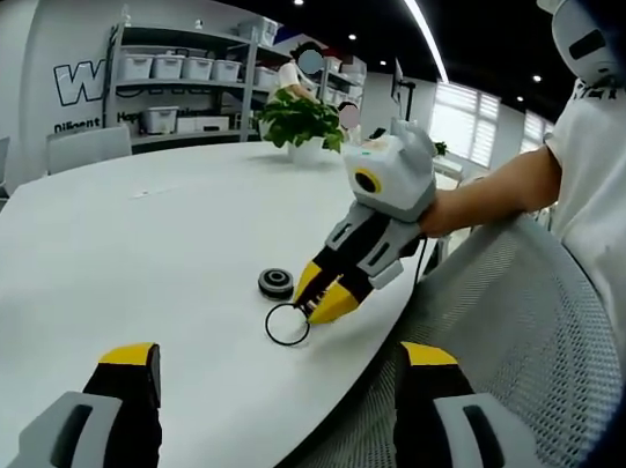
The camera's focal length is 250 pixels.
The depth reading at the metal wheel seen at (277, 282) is 0.283 meters.
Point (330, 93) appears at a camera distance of 3.578 meters.
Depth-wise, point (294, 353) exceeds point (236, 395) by 0.054 meters.
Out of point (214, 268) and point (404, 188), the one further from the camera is point (214, 268).
